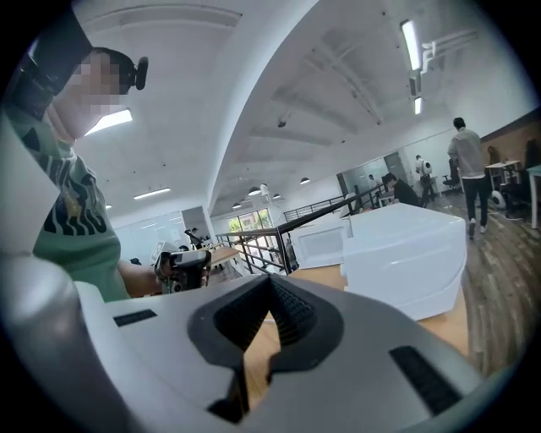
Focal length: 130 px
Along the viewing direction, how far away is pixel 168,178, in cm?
419.6
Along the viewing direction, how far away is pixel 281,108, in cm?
279.3
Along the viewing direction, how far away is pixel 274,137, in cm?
414.7
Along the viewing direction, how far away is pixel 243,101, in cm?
94.2
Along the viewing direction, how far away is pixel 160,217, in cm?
412.6
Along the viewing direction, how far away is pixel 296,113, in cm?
313.6
